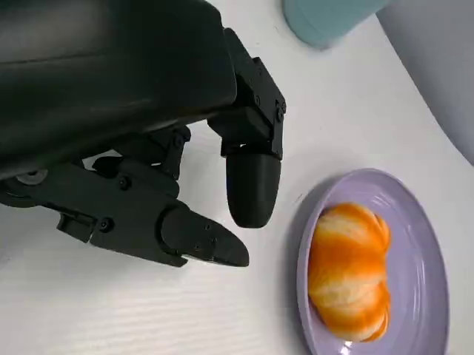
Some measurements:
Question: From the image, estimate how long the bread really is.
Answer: I'd put the bread at 101 mm.

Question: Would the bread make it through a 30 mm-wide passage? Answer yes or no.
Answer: No

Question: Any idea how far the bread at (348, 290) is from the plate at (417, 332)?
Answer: Looks like 145 mm.

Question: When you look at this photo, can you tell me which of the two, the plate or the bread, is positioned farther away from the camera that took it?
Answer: The plate is further away.

